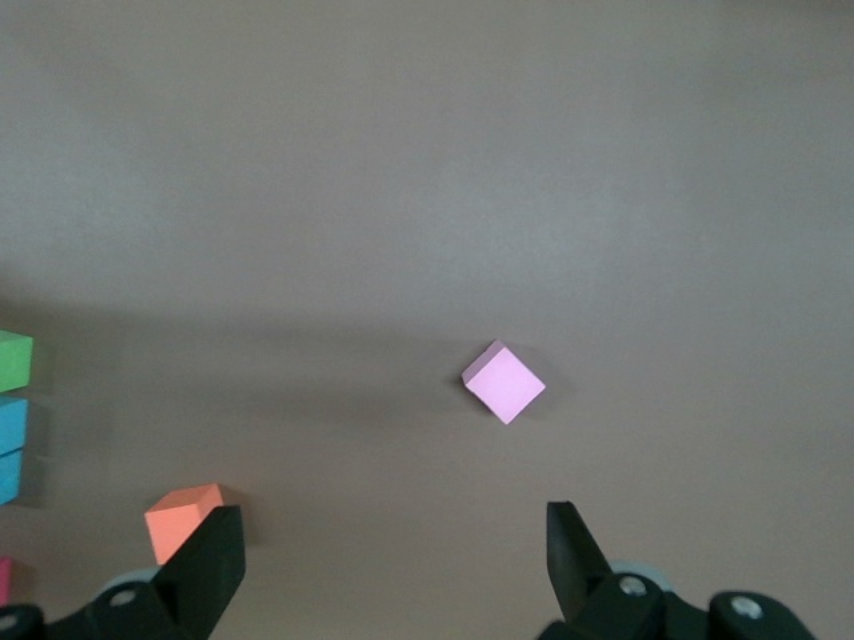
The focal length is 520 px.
Query: Advance the TCP 200 millimetres along its approach direction: would it remain short of the pink cube seen at (x=505, y=386)? (yes/no)
Result: yes
Query: Where does the pink cube seen at (x=505, y=386) sit laterally compared with the fingertips?
Result: 94 millimetres to the right
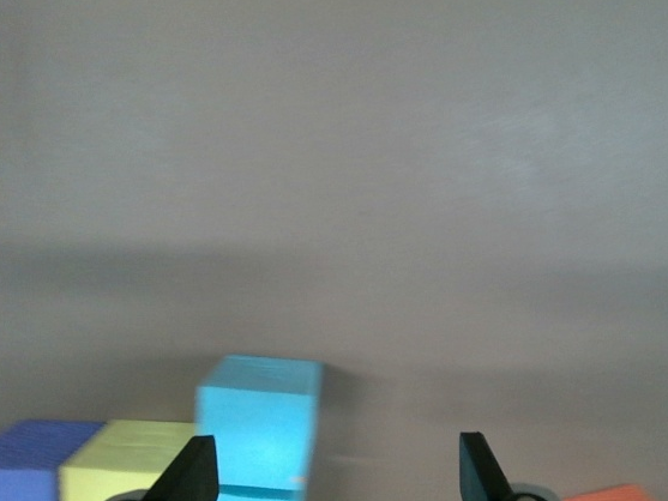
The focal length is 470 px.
Query: Advance the TCP 200 millimetres along its approach direction: would it remain short of the yellow block seen at (x=128, y=453)? (yes/no)
Result: no
Query: Where does the purple block seen at (x=24, y=456) sit laterally compared with the fingertips?
Result: 193 millimetres to the left
